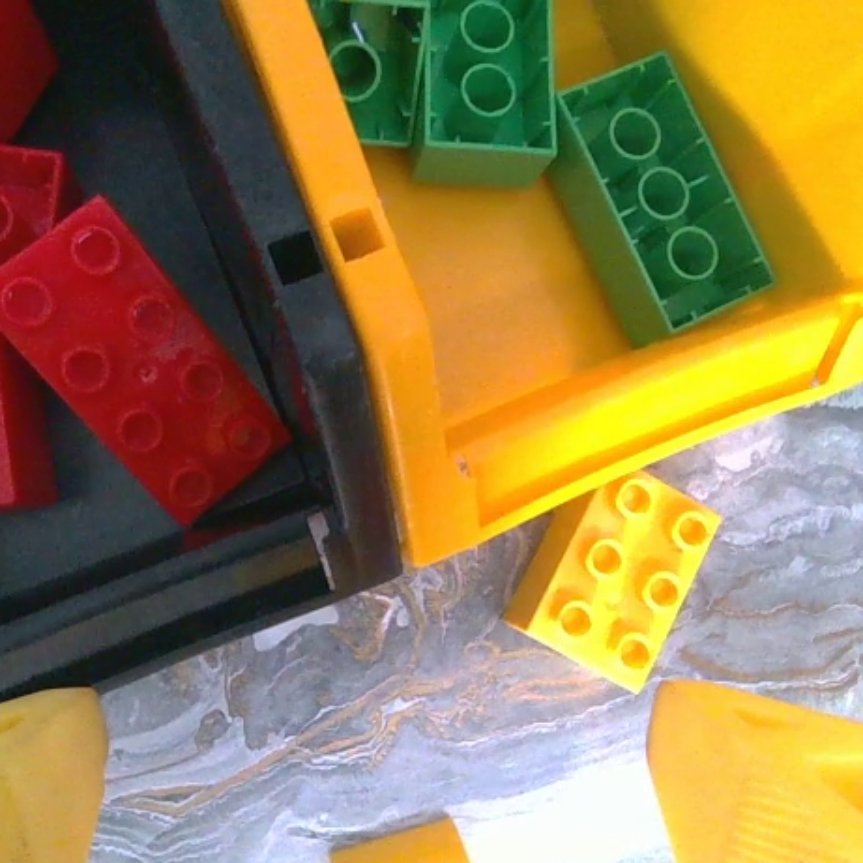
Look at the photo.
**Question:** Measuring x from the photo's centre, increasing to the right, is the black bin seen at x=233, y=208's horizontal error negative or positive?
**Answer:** Negative.

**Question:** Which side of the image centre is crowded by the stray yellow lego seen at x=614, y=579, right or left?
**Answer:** Right.

